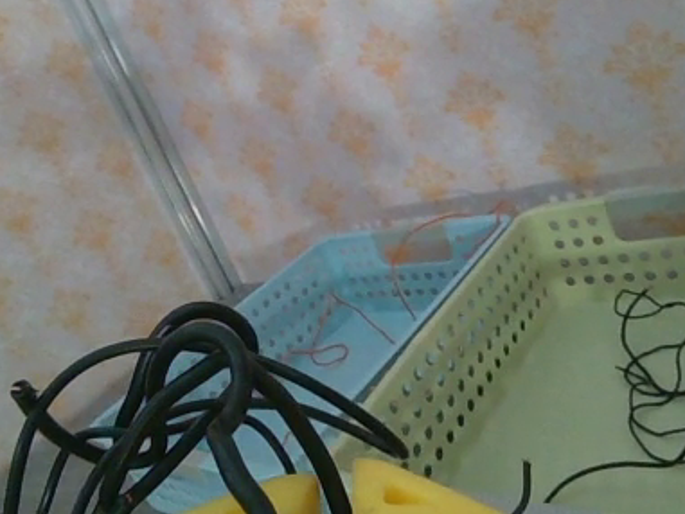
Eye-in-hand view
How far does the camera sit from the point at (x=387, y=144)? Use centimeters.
~67.3 cm
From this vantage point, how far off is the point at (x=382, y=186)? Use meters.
~0.703 m
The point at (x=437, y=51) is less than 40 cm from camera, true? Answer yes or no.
no
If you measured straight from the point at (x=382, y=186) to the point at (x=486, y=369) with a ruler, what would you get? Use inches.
~11.1 in
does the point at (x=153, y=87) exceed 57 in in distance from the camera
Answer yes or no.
no
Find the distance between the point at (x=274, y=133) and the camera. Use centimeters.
~75.6 cm
